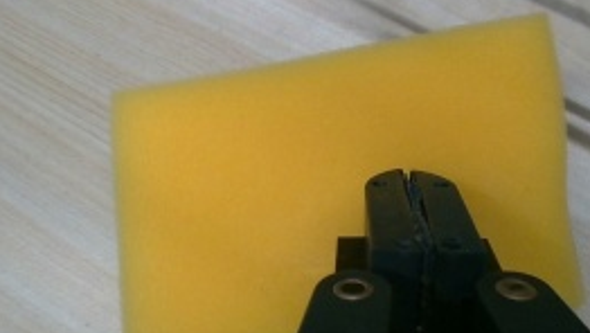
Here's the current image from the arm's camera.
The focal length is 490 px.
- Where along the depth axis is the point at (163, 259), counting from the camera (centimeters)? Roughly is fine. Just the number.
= 15
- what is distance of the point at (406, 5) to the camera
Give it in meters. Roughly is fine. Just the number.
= 0.16
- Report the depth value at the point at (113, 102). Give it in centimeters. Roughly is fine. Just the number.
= 17
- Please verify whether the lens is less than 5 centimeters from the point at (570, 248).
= No
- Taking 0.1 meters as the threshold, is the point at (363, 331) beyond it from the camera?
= No
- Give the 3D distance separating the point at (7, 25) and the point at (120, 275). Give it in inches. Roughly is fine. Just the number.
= 4
